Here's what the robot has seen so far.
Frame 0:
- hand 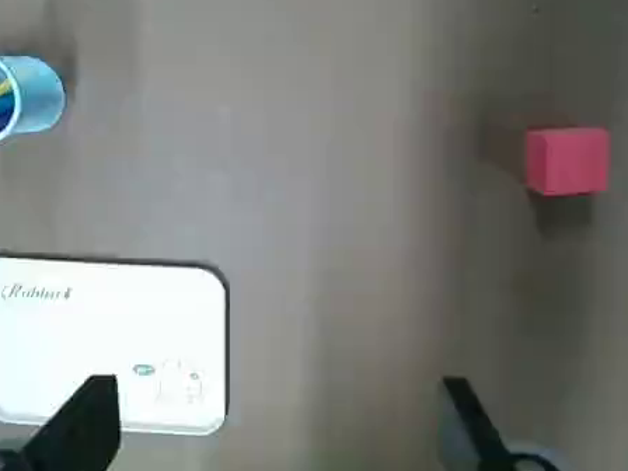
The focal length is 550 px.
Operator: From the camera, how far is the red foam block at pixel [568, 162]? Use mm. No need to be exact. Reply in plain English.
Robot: Somewhere near 537 mm.
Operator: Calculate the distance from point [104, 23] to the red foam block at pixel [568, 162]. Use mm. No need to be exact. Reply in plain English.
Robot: Looks like 503 mm.
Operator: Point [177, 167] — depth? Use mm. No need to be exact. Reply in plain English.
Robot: The depth is 610 mm.
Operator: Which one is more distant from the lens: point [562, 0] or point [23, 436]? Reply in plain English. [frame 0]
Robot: Point [23, 436] is more distant.
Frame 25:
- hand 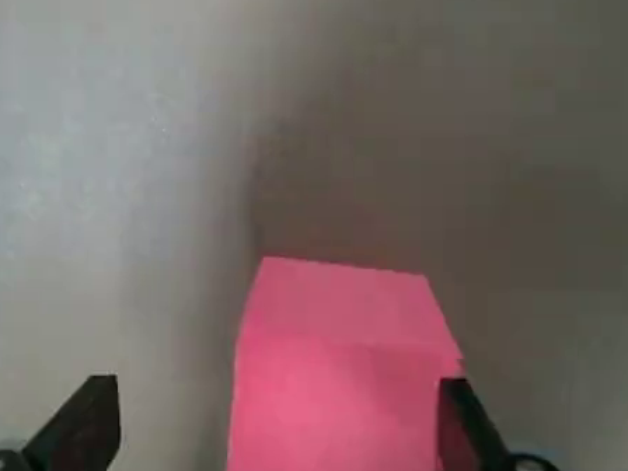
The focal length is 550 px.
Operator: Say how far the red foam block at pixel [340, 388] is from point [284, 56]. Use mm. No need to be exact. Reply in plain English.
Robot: I'd say 110 mm.
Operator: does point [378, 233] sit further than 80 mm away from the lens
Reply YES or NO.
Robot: YES
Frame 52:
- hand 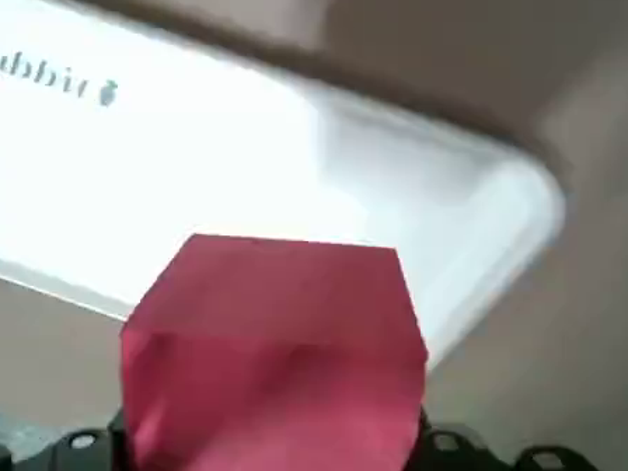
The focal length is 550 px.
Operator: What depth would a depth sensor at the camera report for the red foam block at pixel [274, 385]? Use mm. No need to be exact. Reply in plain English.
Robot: About 109 mm from the camera.
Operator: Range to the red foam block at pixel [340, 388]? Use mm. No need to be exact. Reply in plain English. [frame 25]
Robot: The camera is 150 mm from the red foam block at pixel [340, 388].
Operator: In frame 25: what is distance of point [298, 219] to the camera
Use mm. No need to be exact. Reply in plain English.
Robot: Its depth is about 202 mm.
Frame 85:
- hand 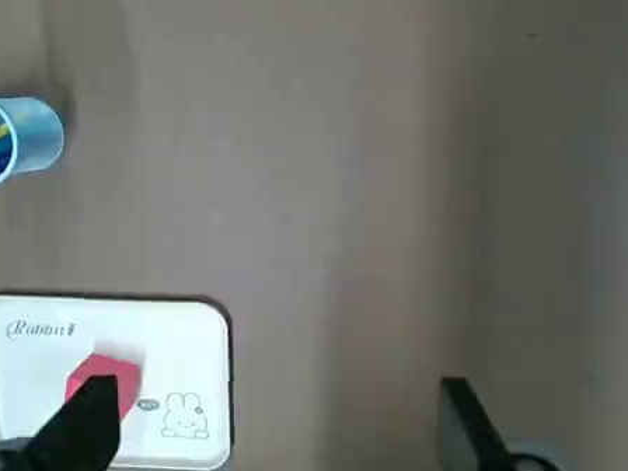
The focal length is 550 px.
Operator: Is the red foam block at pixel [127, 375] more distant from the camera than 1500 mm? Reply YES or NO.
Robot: NO
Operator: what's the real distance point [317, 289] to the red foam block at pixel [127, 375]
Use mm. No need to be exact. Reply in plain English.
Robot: roughly 250 mm
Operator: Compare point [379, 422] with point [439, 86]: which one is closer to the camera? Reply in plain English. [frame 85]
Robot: Point [439, 86] is closest.
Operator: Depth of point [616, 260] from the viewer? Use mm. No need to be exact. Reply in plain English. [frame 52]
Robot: About 239 mm from the camera.
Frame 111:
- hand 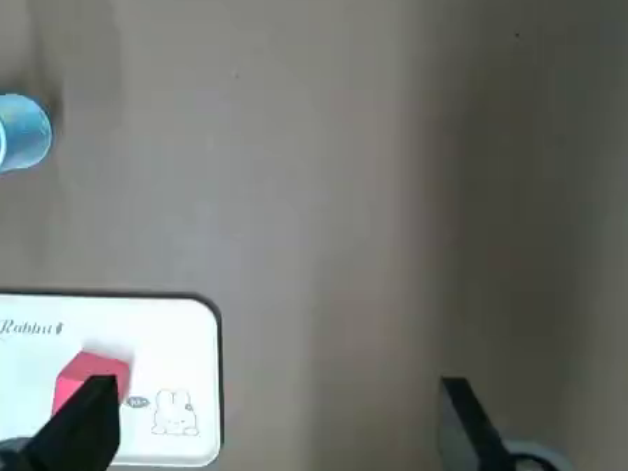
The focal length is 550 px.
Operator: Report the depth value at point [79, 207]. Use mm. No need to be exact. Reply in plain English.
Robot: About 619 mm from the camera.
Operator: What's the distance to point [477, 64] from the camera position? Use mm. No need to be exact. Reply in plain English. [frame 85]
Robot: Roughly 561 mm from the viewpoint.
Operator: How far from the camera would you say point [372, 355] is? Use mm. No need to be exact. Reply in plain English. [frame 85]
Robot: Roughly 648 mm.
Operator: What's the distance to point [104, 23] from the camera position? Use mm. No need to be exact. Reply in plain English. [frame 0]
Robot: 570 mm or so.
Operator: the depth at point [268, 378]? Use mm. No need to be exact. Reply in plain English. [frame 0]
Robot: Estimated at 678 mm.
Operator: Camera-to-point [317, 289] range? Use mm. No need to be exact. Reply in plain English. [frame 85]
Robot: The depth is 631 mm.
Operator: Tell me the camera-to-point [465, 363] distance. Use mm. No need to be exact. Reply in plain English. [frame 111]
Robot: Depth: 656 mm.
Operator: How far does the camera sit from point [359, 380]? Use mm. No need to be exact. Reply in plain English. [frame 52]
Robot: Its depth is about 108 mm.
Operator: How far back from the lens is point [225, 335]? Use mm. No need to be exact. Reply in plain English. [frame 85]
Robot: The depth is 648 mm.
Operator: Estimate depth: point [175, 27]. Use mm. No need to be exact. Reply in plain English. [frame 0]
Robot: 569 mm, roughly.
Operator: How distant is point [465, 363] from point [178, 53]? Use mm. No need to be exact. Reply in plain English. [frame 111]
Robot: They're about 484 mm apart.
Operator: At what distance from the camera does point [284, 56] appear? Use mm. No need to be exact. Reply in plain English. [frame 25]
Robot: Around 185 mm.
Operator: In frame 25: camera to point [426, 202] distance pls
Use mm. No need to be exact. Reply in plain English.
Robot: It's roughly 198 mm from the lens.
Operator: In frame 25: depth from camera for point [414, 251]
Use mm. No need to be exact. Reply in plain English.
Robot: I'd estimate 204 mm.
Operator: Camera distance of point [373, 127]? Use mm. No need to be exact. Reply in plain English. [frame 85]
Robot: The camera is 583 mm from point [373, 127].
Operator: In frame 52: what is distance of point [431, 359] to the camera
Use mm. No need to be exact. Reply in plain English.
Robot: It's 317 mm away.
